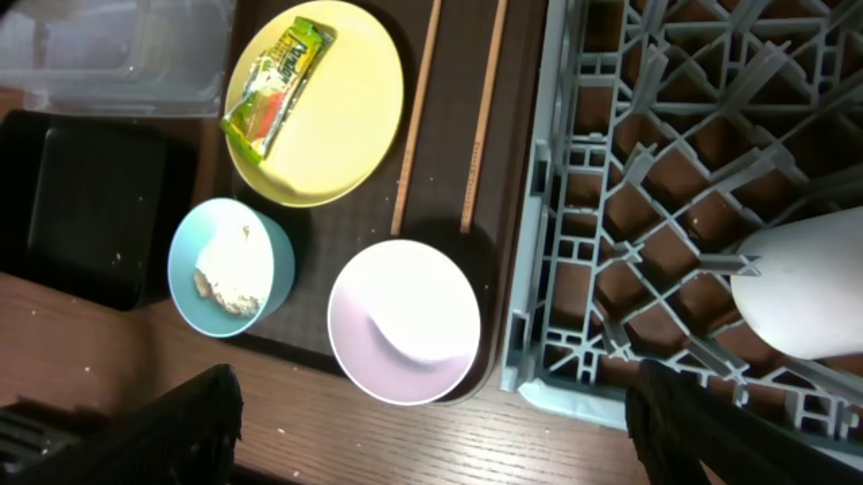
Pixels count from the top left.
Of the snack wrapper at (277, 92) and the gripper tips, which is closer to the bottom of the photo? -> the gripper tips
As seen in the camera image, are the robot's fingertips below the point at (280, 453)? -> no
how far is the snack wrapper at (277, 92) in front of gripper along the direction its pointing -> roughly 350 millimeters
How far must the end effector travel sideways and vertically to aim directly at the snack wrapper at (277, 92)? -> left by 141 millimeters, then up by 29 millimeters
